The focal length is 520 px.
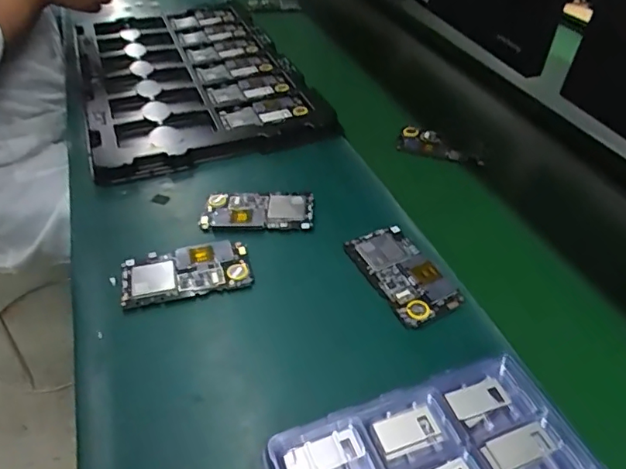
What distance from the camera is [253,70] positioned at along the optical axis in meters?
0.87

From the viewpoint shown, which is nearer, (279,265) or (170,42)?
(279,265)

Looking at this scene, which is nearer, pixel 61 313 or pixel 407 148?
pixel 407 148

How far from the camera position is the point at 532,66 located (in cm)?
79.1

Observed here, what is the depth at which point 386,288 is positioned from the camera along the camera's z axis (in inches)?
19.99

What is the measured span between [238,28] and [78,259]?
0.65m

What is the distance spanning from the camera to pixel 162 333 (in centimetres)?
47.0

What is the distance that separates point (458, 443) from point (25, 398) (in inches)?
47.72

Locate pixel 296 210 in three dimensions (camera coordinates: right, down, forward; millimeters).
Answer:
(-19, -27, 595)

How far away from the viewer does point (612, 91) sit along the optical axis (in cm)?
67.9

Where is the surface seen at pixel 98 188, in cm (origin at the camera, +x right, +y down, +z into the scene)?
(-26.2, -5.6, 63.6)

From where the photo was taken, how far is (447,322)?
1.552ft

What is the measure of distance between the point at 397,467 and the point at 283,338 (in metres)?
0.16

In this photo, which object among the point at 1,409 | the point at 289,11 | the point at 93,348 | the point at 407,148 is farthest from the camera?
the point at 1,409

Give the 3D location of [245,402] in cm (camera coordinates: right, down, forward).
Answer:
(-5.4, 13.5, 42.0)

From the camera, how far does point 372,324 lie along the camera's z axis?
0.48m

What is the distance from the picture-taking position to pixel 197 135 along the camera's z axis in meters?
0.71

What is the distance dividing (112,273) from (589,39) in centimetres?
65.0

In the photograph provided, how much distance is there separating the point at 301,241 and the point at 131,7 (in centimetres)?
86.1

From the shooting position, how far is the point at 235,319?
483mm

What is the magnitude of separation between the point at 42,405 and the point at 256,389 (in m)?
1.05

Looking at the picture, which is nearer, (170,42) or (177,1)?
(170,42)

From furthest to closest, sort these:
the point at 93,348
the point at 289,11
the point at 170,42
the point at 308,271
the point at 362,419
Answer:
1. the point at 289,11
2. the point at 170,42
3. the point at 308,271
4. the point at 93,348
5. the point at 362,419
